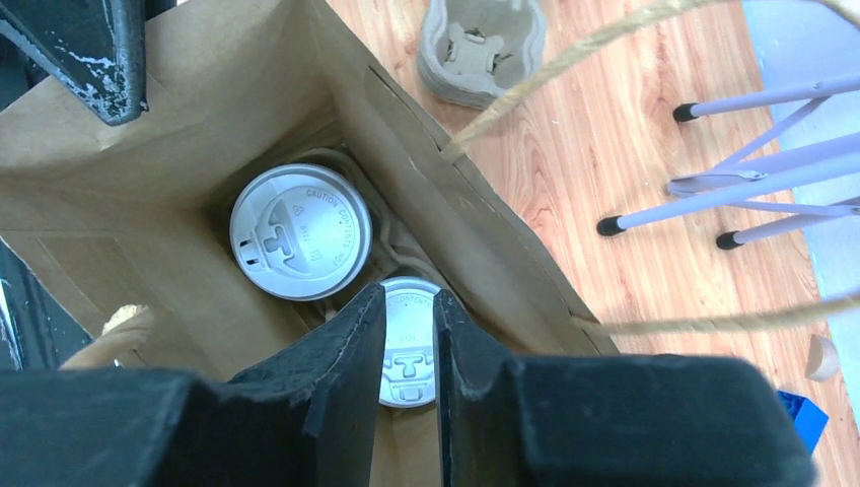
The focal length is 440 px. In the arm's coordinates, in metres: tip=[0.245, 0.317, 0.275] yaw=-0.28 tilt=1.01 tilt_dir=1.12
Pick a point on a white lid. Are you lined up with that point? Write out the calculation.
White lid: at (299, 222)
Spot straight below the gripper: (348, 290)
Error right in the image: about -0.040 m
Error up in the image: about 0.042 m
Image right, in the arm's axes = (cos(yaw), sin(yaw)) = (cos(-0.28), sin(-0.28)) = (0.961, -0.276)
Image up, in the arm's axes = (-sin(yaw), cos(yaw)) = (0.276, 0.961)
Move = error right * image right + error up * image up = -0.040 * (0.961, -0.276) + 0.042 * (0.276, 0.961) = (-0.027, 0.051) m
Goal = tip + move = (0.245, 0.317) + (-0.027, 0.051) = (0.218, 0.368) m
Distance to move = sqrt((-0.027)^2 + 0.051^2) = 0.058 m
Lined up (within 0.02 m)? 0.058 >= 0.02, so no
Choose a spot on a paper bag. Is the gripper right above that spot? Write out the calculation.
Paper bag: at (270, 88)
Spot straight below the gripper: (348, 290)
Error right in the image: about -0.052 m
Error up in the image: about 0.089 m
Image right, in the arm's axes = (cos(yaw), sin(yaw)) = (cos(-0.28), sin(-0.28)) = (0.961, -0.276)
Image up, in the arm's axes = (-sin(yaw), cos(yaw)) = (0.276, 0.961)
Move = error right * image right + error up * image up = -0.052 * (0.961, -0.276) + 0.089 * (0.276, 0.961) = (-0.025, 0.100) m
Goal = tip + move = (0.245, 0.317) + (-0.025, 0.100) = (0.220, 0.417) m
Distance to move = sqrt((-0.025)^2 + 0.100^2) = 0.103 m
Lined up (within 0.02 m)? 0.103 >= 0.02, so no
